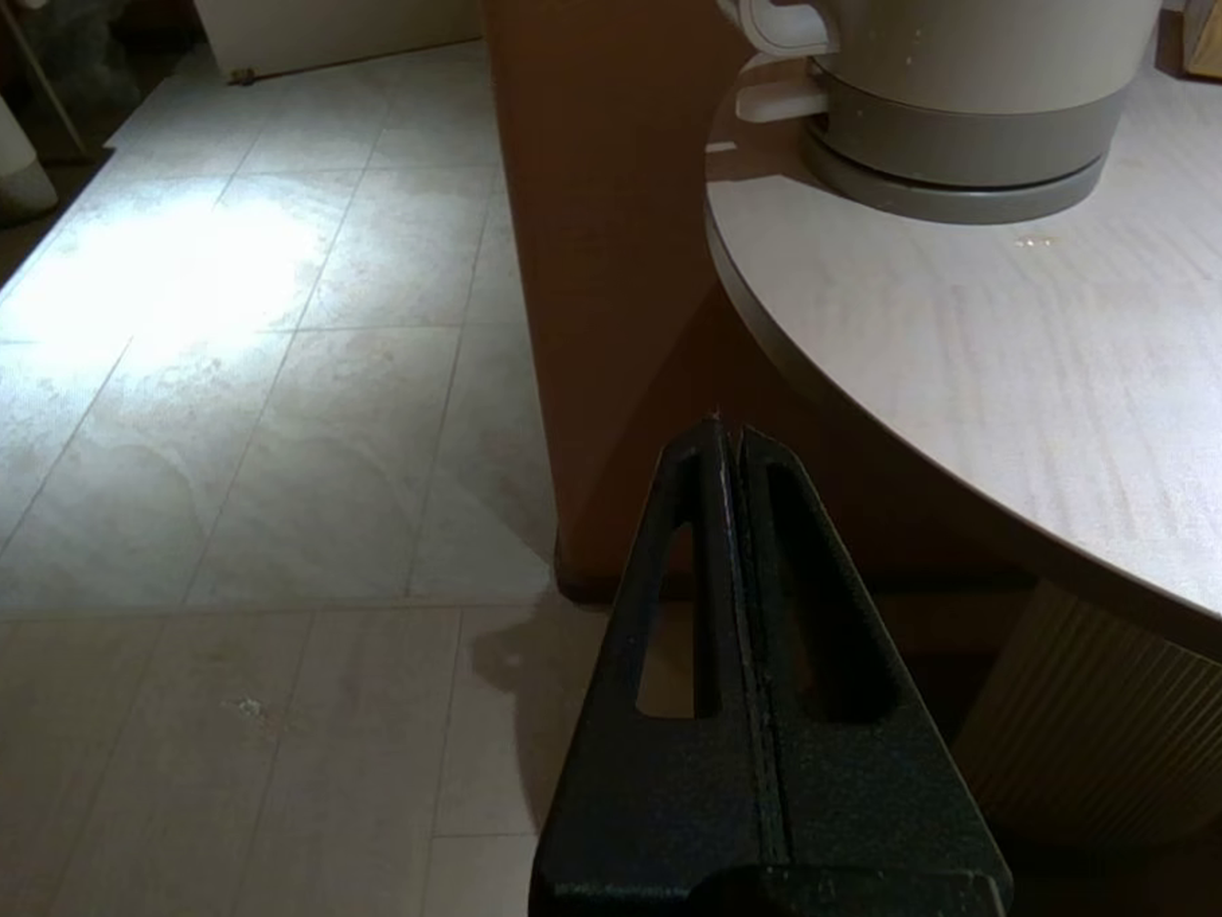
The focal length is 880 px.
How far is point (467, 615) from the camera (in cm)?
107.4
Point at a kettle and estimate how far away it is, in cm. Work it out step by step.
Pixel: (961, 92)
Edge pixels: (738, 111), (1120, 111)
Size in the image = 1120 - 738 = 382 px
Real size ~ 15.6 cm
Depth = focal length * real size / size in the image = 880 * 15.6 / 382 = 35.9 cm
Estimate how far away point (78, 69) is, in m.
1.869
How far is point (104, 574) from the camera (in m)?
1.127
